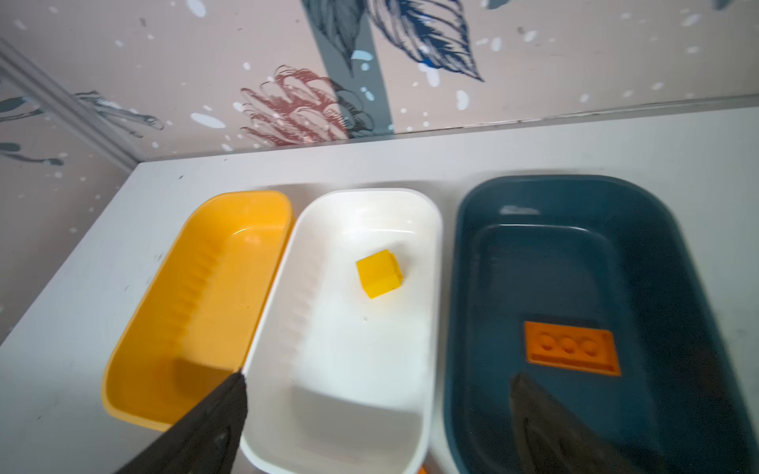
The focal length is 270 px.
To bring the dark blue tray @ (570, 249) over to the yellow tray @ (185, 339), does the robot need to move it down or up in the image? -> Down.
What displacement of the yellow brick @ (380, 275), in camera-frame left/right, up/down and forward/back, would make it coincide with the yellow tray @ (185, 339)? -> 24.6 cm to the left, 8.5 cm down, 5.7 cm forward.
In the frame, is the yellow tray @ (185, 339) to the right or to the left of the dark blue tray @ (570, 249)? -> Left.
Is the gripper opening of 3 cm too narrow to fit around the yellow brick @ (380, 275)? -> Yes.
